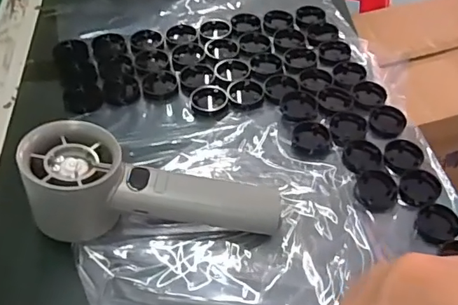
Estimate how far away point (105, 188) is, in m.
0.29
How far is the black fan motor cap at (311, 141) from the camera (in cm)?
37.6
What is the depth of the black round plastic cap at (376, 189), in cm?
35.4
